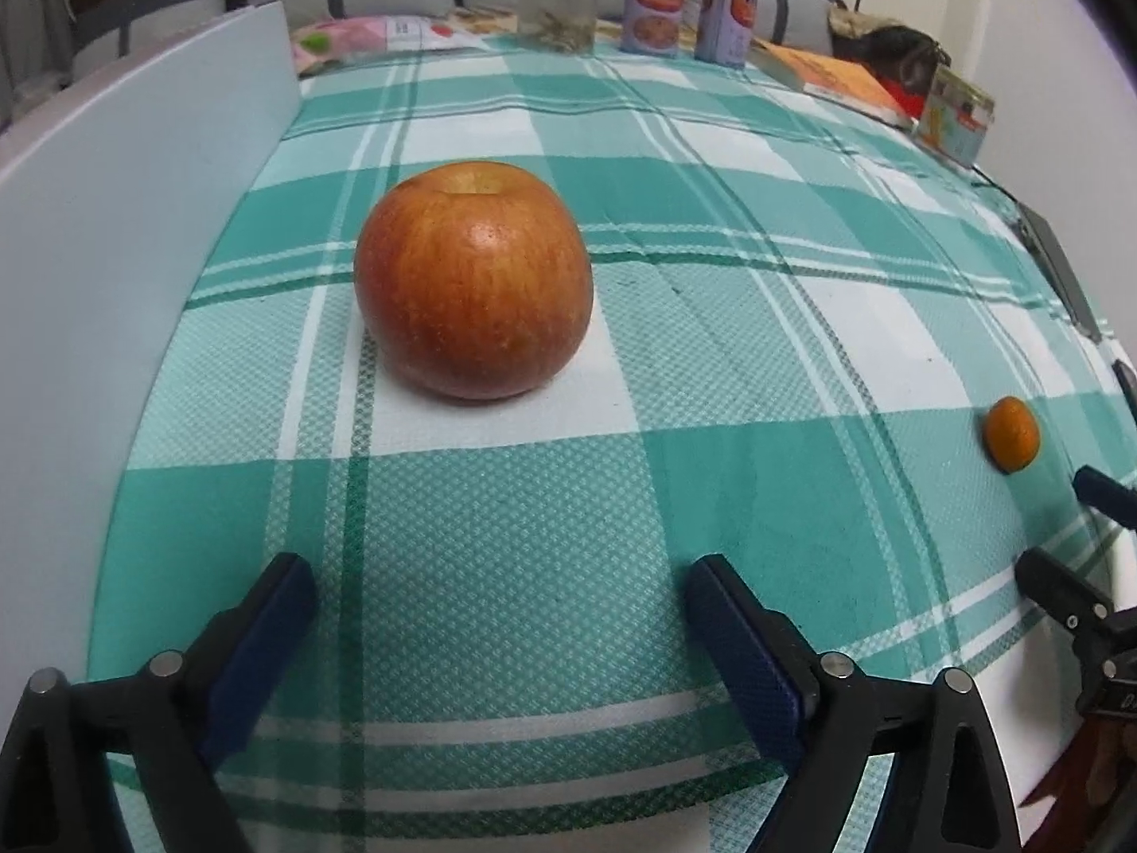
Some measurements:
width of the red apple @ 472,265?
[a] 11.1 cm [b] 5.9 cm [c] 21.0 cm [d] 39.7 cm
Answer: [b] 5.9 cm
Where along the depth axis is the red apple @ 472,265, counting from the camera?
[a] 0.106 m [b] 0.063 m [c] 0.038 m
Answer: [a] 0.106 m
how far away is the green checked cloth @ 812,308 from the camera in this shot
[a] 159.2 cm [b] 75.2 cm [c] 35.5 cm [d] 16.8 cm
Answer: [d] 16.8 cm
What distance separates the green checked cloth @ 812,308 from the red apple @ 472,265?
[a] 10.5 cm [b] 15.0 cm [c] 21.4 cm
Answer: [b] 15.0 cm
